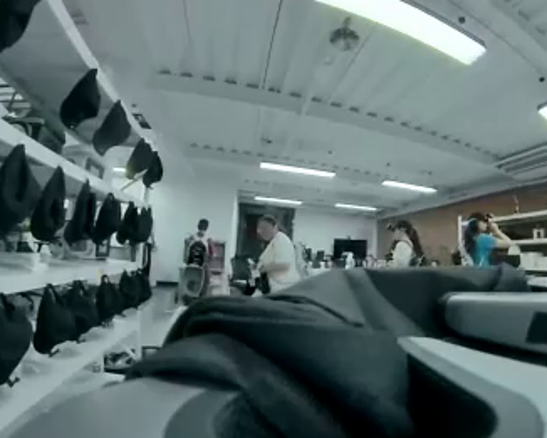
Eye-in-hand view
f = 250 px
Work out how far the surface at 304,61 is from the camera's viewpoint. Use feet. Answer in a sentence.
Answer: Looking through the camera, the surface at 304,61 is about 7.1 ft away.
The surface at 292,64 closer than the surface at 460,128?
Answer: yes
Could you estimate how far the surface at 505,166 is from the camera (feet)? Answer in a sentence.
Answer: The surface at 505,166 appears at a camera distance of 9.6 ft.
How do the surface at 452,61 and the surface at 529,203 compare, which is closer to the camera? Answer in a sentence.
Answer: Weighing the surface at 452,61 against the surface at 529,203 for camera distance, the nearer is the surface at 452,61.
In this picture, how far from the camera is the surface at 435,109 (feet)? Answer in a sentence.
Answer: The range from the camera to the surface at 435,109 is 7.9 ft.
